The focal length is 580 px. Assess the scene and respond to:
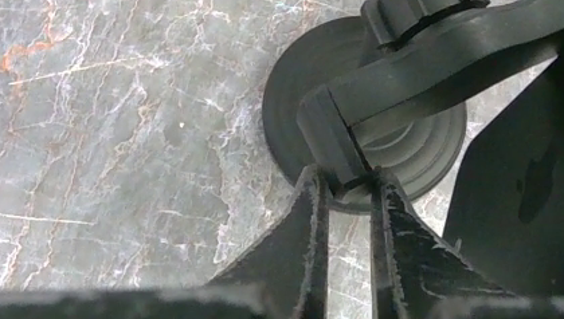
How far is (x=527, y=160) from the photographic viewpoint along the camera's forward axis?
0.130 metres

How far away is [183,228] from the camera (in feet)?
1.036

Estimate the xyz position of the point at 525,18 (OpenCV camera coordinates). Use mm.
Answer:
(51, -30, 114)

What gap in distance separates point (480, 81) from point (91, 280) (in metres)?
0.246

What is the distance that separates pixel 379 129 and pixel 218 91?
0.697 ft

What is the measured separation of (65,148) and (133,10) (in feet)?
0.288

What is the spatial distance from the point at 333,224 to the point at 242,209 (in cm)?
21.3

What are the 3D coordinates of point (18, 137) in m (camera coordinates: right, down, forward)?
(-0.139, -0.013, 0.333)

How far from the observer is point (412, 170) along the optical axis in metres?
0.308

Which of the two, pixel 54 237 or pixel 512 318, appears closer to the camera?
pixel 512 318

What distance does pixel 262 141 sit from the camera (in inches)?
12.78

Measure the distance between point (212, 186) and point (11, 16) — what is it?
15.6cm

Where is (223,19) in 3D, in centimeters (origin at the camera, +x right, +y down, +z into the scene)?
(-3.3, -8.3, 34.3)

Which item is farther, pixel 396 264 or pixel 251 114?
pixel 251 114

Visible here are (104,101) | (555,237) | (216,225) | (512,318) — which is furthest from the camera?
(104,101)

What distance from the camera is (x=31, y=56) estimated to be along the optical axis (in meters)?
0.344

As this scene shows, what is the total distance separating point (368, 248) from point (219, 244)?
226 millimetres

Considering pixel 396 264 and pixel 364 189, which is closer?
pixel 396 264

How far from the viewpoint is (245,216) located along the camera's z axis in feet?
1.035

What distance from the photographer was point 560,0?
11.4 centimetres

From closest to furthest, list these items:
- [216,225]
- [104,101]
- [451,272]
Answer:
[451,272] → [216,225] → [104,101]

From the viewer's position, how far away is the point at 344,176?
0.124 m

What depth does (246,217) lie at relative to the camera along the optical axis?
1.034 ft
